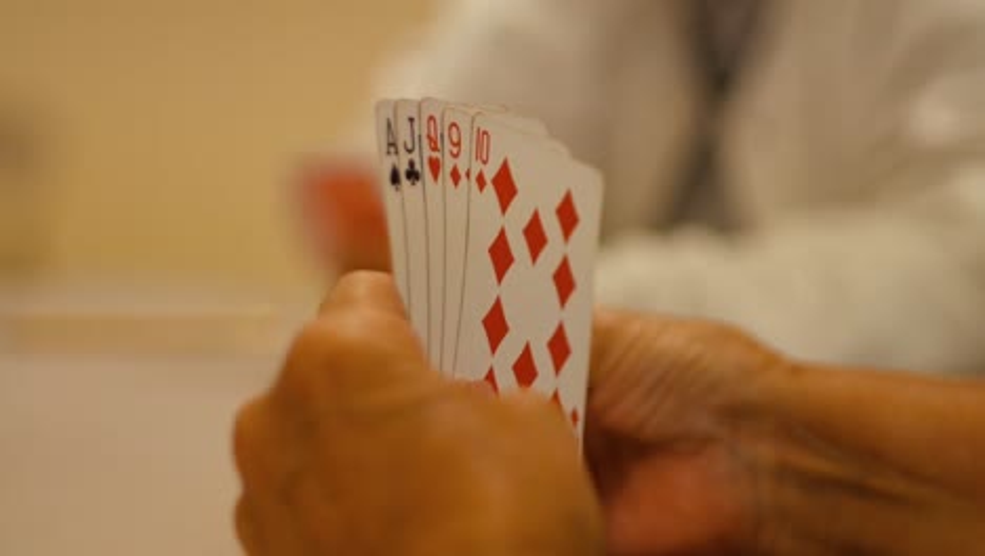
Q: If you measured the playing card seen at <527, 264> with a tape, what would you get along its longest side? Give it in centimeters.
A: 8
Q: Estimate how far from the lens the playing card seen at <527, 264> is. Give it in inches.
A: 20
